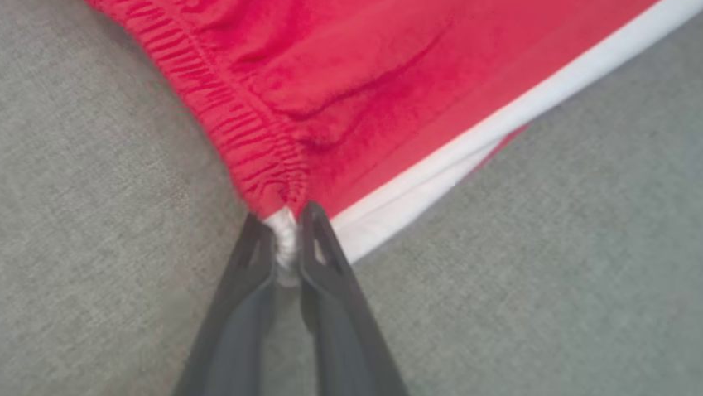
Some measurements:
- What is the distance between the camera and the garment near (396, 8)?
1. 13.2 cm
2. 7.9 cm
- 1.
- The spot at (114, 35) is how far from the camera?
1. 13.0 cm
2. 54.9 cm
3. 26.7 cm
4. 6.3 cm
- 1.
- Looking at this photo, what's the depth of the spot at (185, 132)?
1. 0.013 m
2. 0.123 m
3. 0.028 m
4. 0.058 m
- 2.
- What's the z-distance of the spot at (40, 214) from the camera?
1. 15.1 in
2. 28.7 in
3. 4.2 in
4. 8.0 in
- 3.
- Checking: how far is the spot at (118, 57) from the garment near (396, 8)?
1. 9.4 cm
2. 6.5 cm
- 1.
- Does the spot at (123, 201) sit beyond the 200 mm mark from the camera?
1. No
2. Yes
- 1.
